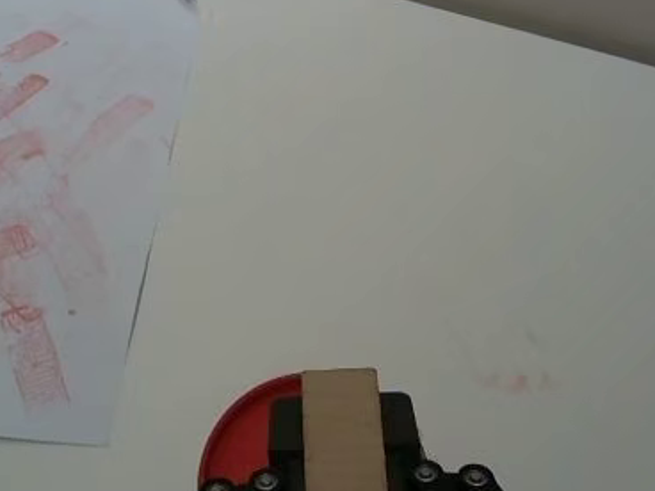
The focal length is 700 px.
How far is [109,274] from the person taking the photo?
234mm

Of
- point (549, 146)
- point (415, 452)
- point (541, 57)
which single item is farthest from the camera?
point (541, 57)

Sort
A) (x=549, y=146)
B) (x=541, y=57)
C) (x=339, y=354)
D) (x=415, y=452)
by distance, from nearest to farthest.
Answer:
(x=415, y=452) < (x=339, y=354) < (x=549, y=146) < (x=541, y=57)

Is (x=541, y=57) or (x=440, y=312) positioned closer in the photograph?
(x=440, y=312)

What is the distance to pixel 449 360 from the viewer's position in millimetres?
231

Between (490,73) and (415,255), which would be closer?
(415,255)

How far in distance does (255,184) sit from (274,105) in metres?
0.04

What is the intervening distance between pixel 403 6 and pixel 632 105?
0.367 ft

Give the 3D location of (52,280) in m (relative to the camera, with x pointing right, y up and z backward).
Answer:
(-0.091, -0.011, -0.230)

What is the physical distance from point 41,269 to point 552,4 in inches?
9.97

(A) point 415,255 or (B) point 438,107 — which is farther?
(B) point 438,107

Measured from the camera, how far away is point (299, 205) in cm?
26.2

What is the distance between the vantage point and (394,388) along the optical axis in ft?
0.73

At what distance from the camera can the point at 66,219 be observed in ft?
0.80

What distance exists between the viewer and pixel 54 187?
0.823 ft

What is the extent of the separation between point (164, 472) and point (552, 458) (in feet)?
0.38

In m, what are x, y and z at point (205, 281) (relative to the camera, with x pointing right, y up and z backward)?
(-0.041, -0.012, -0.238)

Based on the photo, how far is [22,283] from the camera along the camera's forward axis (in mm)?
228

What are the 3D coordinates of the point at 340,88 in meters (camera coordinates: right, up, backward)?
(0.006, 0.067, -0.296)

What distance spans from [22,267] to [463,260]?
153 millimetres

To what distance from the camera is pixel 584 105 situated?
30.3cm

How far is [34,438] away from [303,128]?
0.495ft

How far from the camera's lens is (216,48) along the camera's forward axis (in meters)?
0.30
